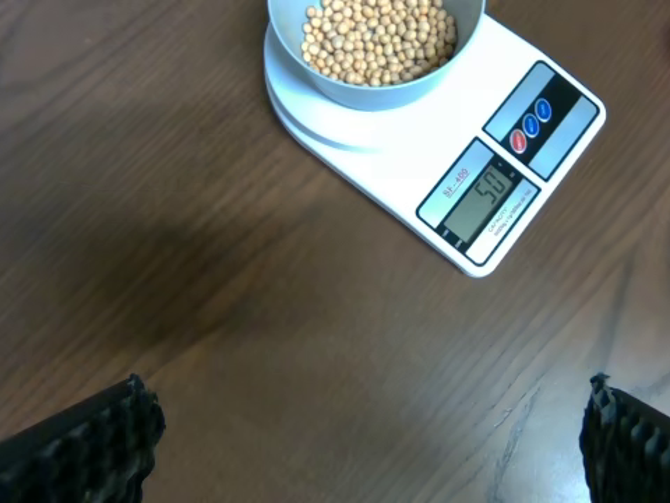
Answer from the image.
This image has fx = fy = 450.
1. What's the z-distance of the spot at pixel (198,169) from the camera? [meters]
0.33
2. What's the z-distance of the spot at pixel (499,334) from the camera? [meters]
0.28
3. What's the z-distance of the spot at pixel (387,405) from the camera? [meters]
0.28
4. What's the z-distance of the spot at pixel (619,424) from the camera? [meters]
0.08
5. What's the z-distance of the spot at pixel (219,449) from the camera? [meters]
0.29
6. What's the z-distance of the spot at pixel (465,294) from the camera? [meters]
0.29
